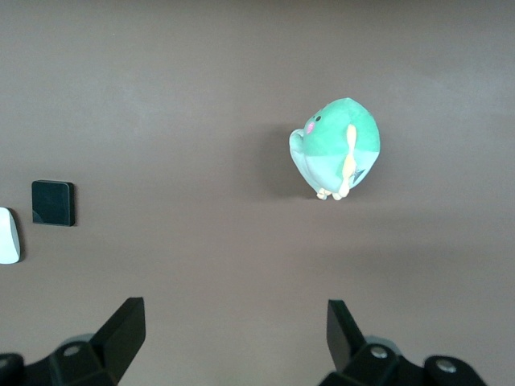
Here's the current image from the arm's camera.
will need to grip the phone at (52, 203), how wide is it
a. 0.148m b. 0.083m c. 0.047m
b.

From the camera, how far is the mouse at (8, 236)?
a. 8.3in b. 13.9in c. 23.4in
c.

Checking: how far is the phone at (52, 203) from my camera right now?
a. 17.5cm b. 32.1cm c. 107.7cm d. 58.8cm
d.

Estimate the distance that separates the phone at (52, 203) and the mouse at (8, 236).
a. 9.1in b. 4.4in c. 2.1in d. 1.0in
b.

